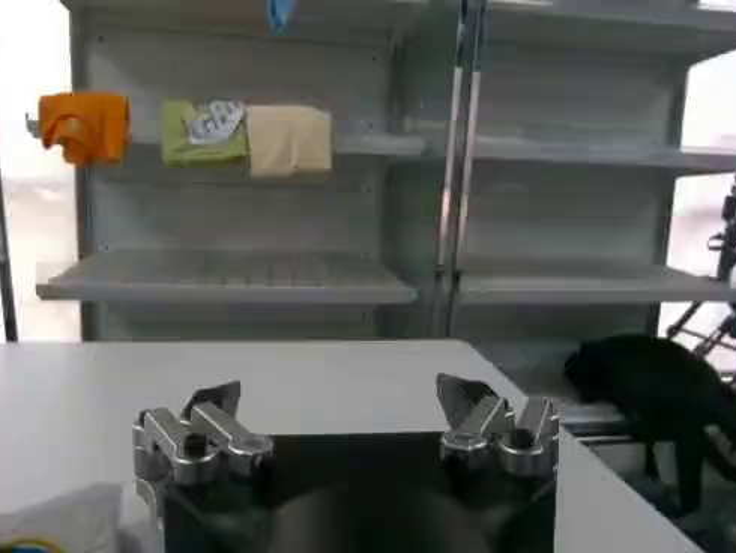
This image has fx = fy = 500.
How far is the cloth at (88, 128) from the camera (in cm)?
105.2
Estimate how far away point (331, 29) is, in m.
1.423
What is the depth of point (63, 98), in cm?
106.4
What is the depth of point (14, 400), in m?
0.488
